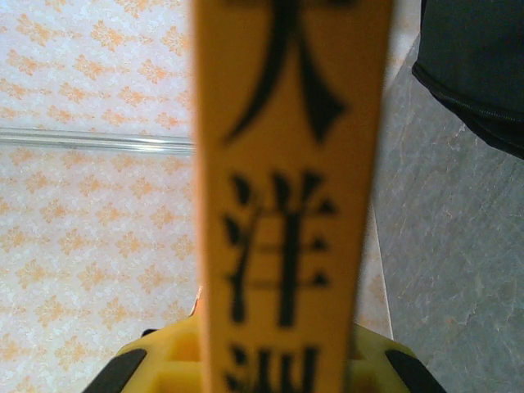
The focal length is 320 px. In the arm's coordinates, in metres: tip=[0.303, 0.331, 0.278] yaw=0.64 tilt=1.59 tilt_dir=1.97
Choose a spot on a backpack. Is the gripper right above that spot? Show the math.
Backpack: pixel (475, 66)
Spot straight below the gripper: right of the image
Gap right in the image: about 0.105 m (measured parallel to the ground, though from here the point appears left of the landing spot)
Gap up in the image: about 0.163 m
Image right, in the arm's axes = (cos(yaw), sin(yaw)) = (cos(0.64), sin(0.64)) = (0.802, 0.597)
Image up, in the arm's axes = (-sin(yaw), cos(yaw)) = (-0.597, 0.802)
Move = gap right * image right + gap up * image up = 0.105 * (0.802, 0.597) + 0.163 * (-0.597, 0.802) = (-0.013, 0.193) m
Goal = tip + move = (0.303, 0.331) + (-0.013, 0.193) = (0.290, 0.524) m
Distance to move = sqrt((-0.013)^2 + 0.193^2) = 0.193 m
Lined up (within 0.02 m)? 0.193 >= 0.02, so no
